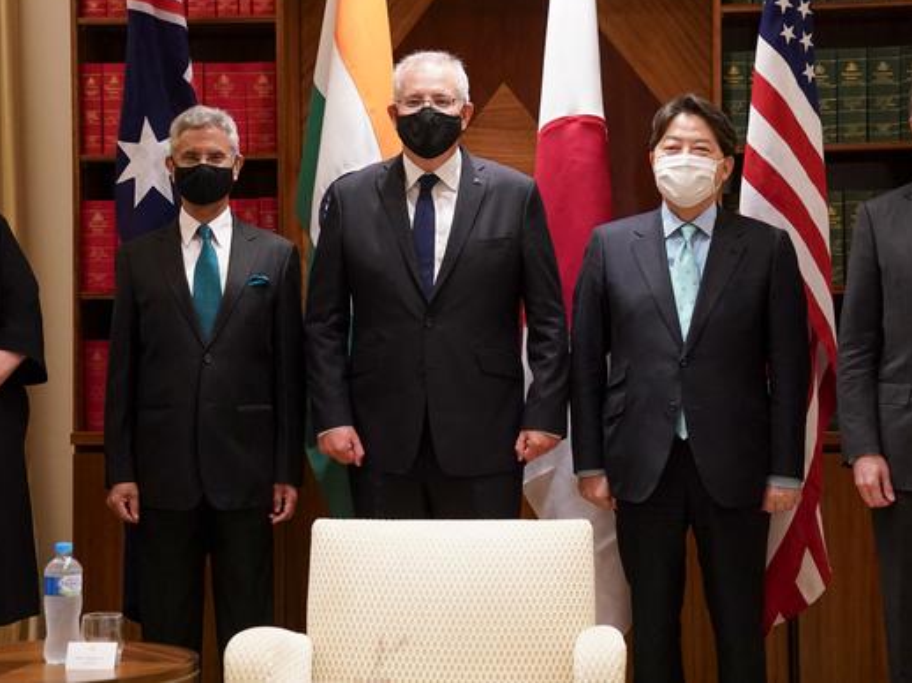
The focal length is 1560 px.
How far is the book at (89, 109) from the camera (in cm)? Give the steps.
Edge pixels: (90, 62), (90, 156)
True size ≈ 30.1 cm
Size in the image = 156 − 62 = 94 px
Distance = focal length × true size ÷ size in the image = 1560 × 30.1 ÷ 94 = 499.5 cm
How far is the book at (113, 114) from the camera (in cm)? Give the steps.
Edge pixels: (111, 63), (111, 155)
True size ≈ 29.6 cm
Size in the image = 155 − 63 = 92 px
Distance = focal length × true size ÷ size in the image = 1560 × 29.6 ÷ 92 = 501.9 cm
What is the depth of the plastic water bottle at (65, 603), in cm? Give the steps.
Edge pixels: (63, 541), (63, 664)
True size ≈ 23.8 cm
Size in the image = 664 − 541 = 123 px
Distance = focal length × true size ÷ size in the image = 1560 × 23.8 ÷ 123 = 301.9 cm
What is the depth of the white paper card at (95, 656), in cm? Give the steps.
Edge pixels: (65, 657), (119, 658)
True size ≈ 10.0 cm
Size in the image = √((119 − 65)² + (658 − 657)²) = 54 px
Distance = focal length × true size ÷ size in the image = 1560 × 10.0 ÷ 54 = 288.9 cm
